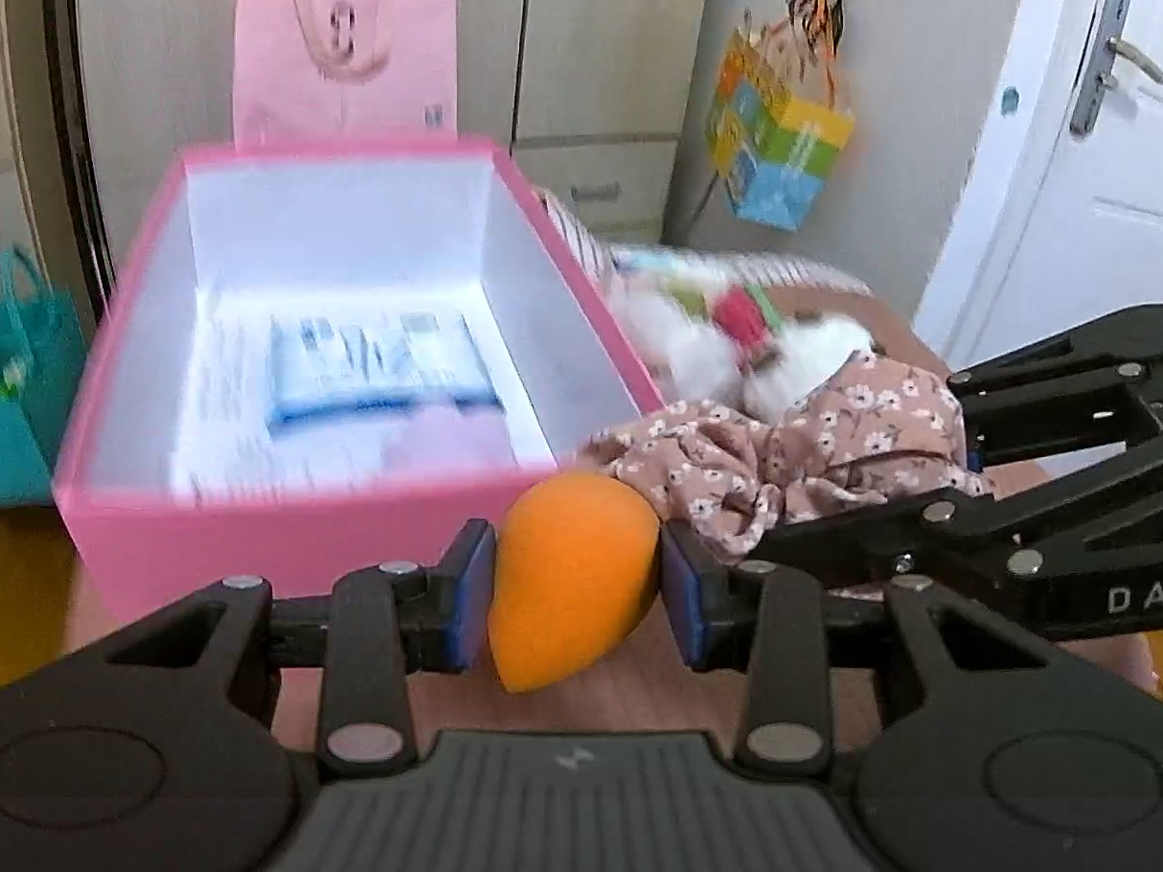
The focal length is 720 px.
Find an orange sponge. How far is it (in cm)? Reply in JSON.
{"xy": [575, 580], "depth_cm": 14.3}
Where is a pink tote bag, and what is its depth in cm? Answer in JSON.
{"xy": [330, 52], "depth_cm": 87.8}
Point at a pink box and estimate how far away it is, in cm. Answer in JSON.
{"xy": [341, 220], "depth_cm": 43.7}
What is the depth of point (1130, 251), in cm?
90.6
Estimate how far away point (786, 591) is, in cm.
9.8
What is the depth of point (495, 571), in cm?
14.9
